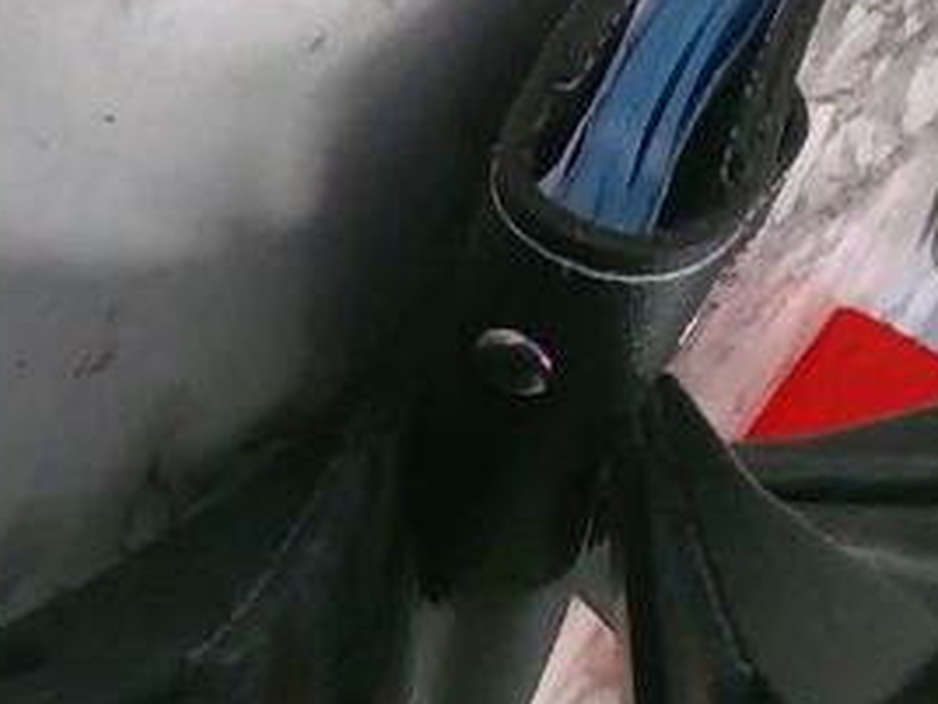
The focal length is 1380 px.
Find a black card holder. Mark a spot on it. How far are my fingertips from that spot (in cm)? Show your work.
Where the fingertips would meet: at (516, 401), depth ≈ 14.9 cm
Black card holder: at (572, 313), depth ≈ 11.1 cm
Ahead = object depth - fingertip depth = 11.1 - 14.9 = -3.8 cm
Right of the fingertips ≈ 0.6 cm
Down from the fingertips ≈ -1.2 cm
Total distance = √(ahead² + right² + down²) = √((-3.8)² + 0.6² + (-1.2)²) = 4.0 cm
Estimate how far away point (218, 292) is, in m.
0.11
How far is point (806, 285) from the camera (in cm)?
36.2
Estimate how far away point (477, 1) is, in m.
0.12
